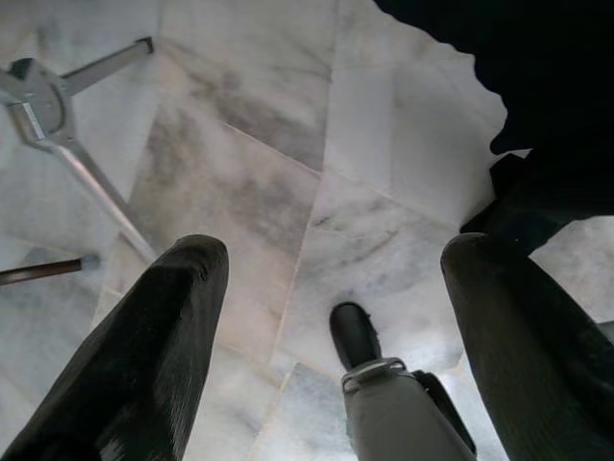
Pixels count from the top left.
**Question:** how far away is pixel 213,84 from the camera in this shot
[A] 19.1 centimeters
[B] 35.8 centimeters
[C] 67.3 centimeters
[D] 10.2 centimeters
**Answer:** C

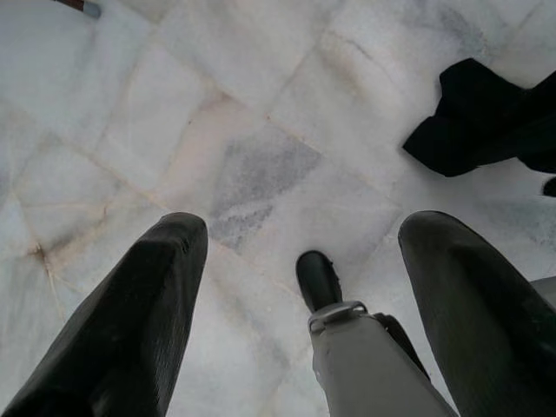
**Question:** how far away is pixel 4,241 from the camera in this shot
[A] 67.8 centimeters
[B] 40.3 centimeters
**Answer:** A

